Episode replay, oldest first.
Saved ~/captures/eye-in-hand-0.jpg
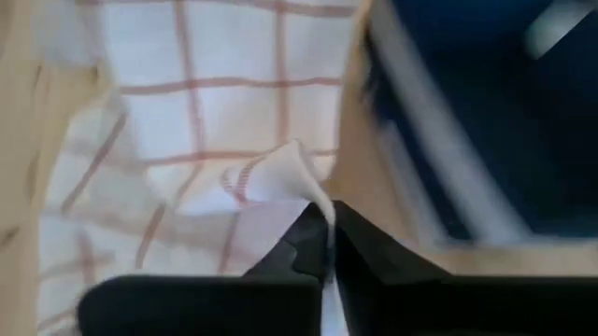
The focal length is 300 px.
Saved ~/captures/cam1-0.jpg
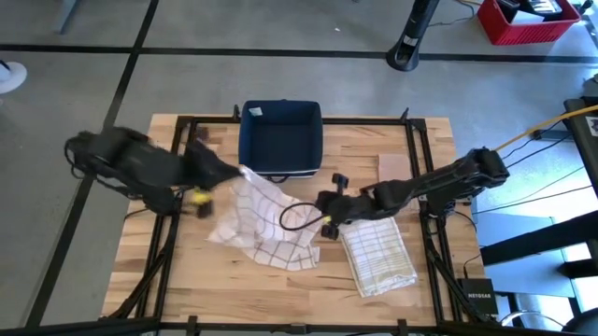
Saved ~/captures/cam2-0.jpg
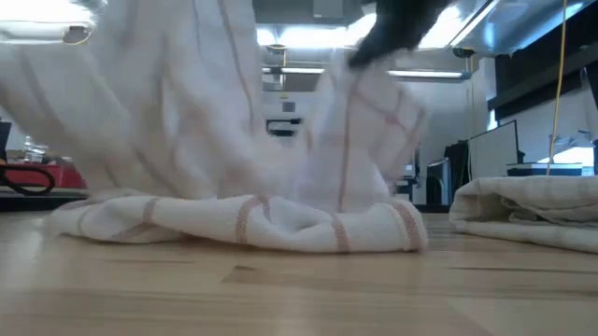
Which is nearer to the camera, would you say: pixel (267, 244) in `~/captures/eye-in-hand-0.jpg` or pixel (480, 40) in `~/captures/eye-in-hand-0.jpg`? Pixel (267, 244) in `~/captures/eye-in-hand-0.jpg`
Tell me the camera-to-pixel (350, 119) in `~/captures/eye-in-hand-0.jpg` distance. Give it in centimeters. Approx. 36.2 cm
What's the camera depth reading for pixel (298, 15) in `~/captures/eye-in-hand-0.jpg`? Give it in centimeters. Approx. 23.9 cm
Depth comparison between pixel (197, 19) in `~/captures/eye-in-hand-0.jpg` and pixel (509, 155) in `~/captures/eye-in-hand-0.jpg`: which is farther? Pixel (509, 155) in `~/captures/eye-in-hand-0.jpg`
